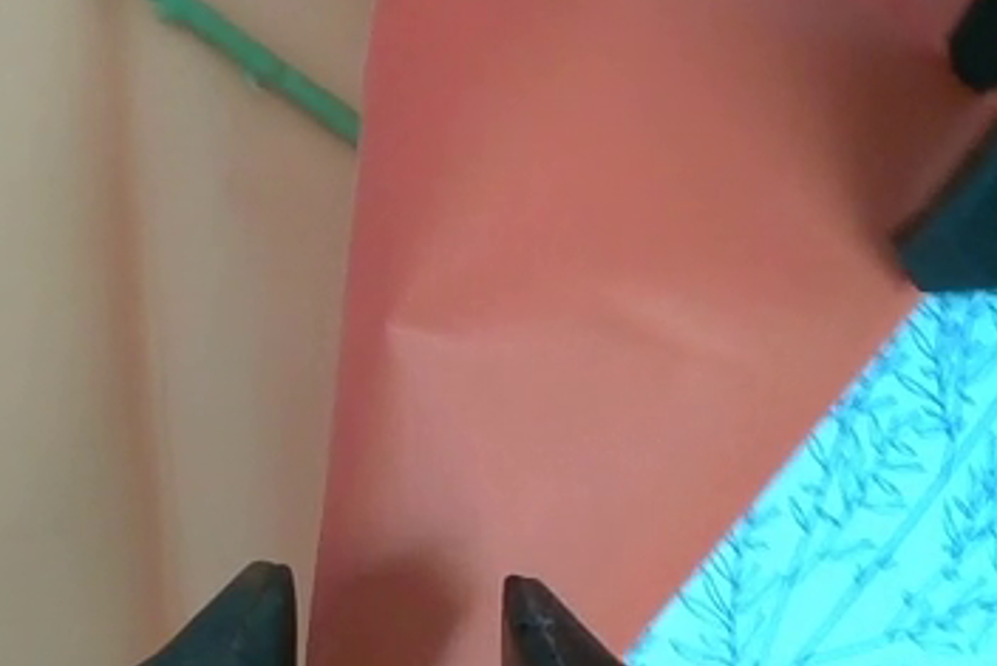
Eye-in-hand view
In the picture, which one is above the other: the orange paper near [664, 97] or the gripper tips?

The orange paper near [664, 97]

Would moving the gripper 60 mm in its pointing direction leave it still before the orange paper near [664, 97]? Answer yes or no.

Yes

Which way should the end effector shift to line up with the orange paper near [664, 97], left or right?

Right

